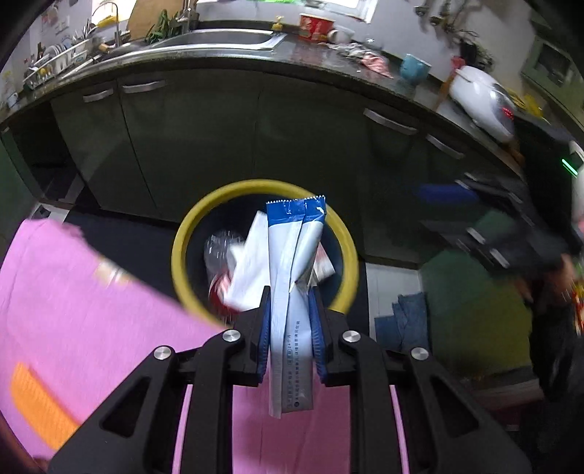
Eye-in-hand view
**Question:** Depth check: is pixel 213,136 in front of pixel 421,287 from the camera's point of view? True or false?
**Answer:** true

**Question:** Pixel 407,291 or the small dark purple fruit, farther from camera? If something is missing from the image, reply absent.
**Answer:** absent

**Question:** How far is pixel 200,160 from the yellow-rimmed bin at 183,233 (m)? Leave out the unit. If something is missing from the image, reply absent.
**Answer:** 0.434

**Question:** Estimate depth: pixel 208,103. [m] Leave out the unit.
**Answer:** 0.438

